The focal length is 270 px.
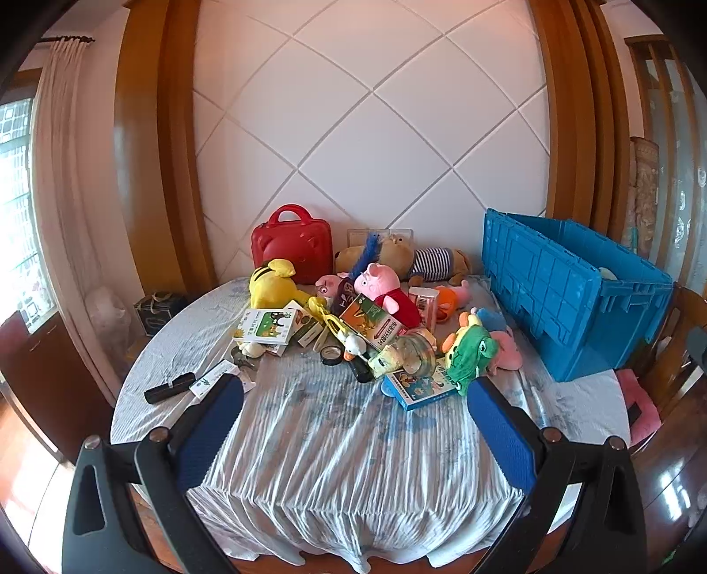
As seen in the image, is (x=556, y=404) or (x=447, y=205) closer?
(x=556, y=404)

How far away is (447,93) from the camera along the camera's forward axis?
0.753m

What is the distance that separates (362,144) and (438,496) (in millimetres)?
1041

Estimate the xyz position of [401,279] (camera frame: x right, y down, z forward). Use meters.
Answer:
(0.180, -0.070, 0.982)

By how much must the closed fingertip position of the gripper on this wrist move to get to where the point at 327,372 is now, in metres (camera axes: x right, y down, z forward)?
(-0.058, 0.136, 0.477)

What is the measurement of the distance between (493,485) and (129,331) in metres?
1.736

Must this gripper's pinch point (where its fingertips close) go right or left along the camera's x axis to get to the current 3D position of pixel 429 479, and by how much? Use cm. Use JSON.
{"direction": "right", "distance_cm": 12.6}

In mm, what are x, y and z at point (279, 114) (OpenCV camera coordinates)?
(-277, -699, 826)

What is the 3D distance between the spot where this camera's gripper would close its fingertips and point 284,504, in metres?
0.366

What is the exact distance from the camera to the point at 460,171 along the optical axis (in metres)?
0.901

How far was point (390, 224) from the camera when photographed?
102.3 cm

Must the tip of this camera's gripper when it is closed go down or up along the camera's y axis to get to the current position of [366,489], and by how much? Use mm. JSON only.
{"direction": "down", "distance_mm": 269}

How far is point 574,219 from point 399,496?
116.9 centimetres

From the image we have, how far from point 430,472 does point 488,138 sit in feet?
3.576

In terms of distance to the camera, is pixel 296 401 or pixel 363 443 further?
pixel 296 401

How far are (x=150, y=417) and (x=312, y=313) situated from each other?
0.508m

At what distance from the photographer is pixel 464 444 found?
410mm

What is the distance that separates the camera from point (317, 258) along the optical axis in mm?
947

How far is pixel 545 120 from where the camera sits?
2.403ft

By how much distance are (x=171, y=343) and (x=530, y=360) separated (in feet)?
3.380

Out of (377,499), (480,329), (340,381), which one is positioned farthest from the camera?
(340,381)

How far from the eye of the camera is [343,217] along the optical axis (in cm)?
102.0

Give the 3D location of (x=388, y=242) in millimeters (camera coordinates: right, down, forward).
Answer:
(124, -198, 931)

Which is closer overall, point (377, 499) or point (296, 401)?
point (377, 499)

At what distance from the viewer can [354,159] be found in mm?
911

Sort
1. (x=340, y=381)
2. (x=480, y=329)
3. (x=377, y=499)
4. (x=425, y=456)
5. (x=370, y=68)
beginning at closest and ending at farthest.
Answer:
1. (x=377, y=499)
2. (x=425, y=456)
3. (x=480, y=329)
4. (x=340, y=381)
5. (x=370, y=68)

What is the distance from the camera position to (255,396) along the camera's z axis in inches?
21.26
